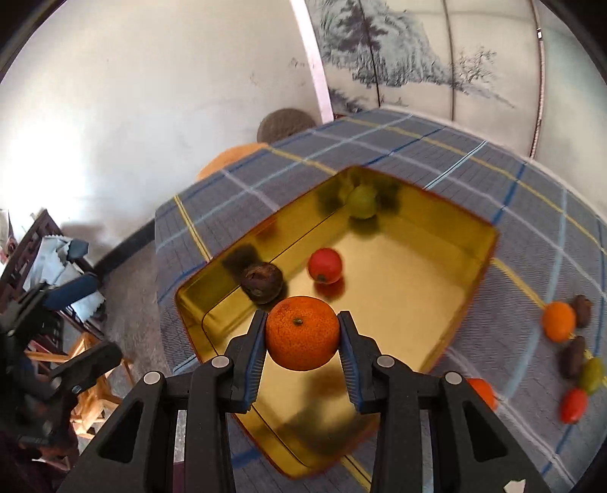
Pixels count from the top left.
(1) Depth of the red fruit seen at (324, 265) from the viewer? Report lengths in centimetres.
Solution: The depth is 19.4 centimetres.
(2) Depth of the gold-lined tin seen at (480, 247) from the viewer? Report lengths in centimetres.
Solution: The depth is 17.4 centimetres.
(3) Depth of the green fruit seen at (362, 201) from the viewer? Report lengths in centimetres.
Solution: The depth is 23.6 centimetres.
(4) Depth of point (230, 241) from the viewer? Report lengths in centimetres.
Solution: The depth is 28.4 centimetres.
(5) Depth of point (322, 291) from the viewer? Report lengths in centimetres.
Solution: The depth is 20.9 centimetres.
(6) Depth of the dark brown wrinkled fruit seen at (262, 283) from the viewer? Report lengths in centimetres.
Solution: The depth is 19.8 centimetres.
